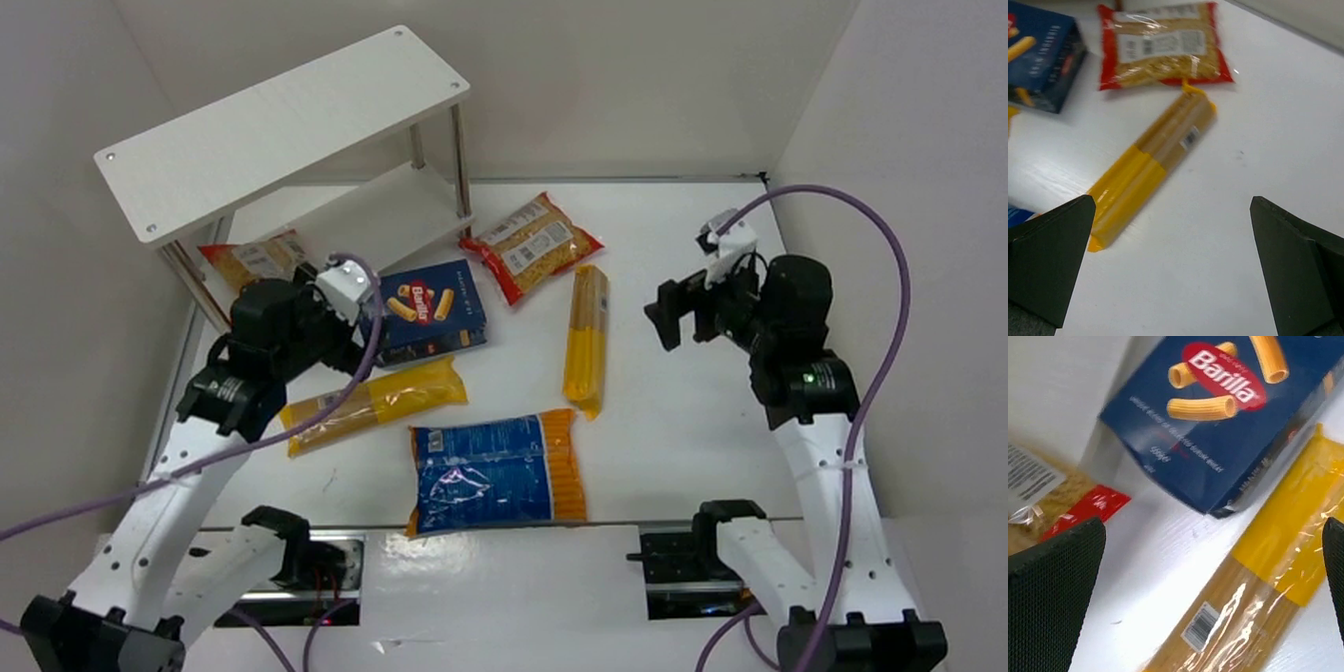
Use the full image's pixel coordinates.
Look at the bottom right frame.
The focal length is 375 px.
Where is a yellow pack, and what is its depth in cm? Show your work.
Pixel: (1273, 572)
Edge pixels: (1229, 553), (1302, 607)
Span in pixels = √((1302 - 1229)² + (607 - 553)²) = 91 px
True span ≈ 7.8 cm
Depth = focal length · true span / span in pixels = 375 · 7.8 / 91 = 32.1 cm
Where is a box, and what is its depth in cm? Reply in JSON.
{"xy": [1226, 391], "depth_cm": 31.8}
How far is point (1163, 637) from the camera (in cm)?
35.5
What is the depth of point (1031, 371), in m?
0.36
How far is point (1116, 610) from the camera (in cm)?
36.9
